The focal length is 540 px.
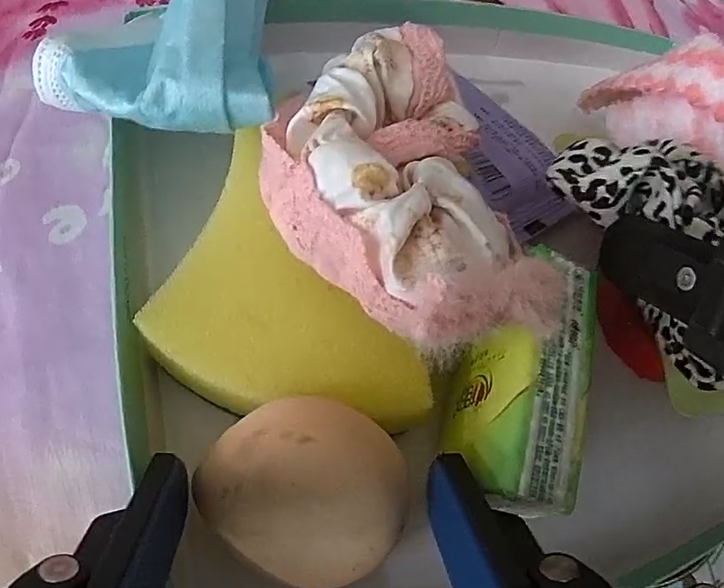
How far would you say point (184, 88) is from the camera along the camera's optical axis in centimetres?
12.2

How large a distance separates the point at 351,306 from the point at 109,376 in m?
0.075

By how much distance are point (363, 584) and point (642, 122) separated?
170 mm

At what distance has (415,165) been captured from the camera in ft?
0.408

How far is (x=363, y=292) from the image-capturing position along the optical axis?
0.370 ft

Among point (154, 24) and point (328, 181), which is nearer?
point (328, 181)

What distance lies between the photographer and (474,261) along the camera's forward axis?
0.113m

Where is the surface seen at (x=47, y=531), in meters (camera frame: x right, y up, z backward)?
(-0.086, -0.066, -0.120)

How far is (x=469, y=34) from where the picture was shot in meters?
0.231

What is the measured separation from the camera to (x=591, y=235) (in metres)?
0.193

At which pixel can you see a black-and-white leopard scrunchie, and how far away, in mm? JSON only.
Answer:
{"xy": [647, 182], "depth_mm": 138}

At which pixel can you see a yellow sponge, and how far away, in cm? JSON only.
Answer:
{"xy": [253, 303], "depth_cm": 13.0}

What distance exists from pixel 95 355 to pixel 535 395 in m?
0.123

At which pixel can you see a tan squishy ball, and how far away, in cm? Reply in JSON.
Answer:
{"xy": [301, 500], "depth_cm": 10.7}

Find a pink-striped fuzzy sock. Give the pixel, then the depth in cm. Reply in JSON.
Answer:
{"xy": [719, 130], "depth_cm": 13.6}

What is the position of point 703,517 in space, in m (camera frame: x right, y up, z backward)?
(0.131, -0.080, -0.160)

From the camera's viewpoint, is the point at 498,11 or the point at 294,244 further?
the point at 498,11

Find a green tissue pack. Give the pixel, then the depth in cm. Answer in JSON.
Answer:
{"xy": [533, 410], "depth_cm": 11.6}

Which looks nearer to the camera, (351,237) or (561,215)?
(351,237)

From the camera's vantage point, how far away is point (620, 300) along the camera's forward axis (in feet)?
0.581

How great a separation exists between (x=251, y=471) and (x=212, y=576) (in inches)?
1.74

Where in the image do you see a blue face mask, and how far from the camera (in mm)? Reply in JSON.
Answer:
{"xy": [182, 49], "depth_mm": 124}

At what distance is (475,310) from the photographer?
0.108 metres
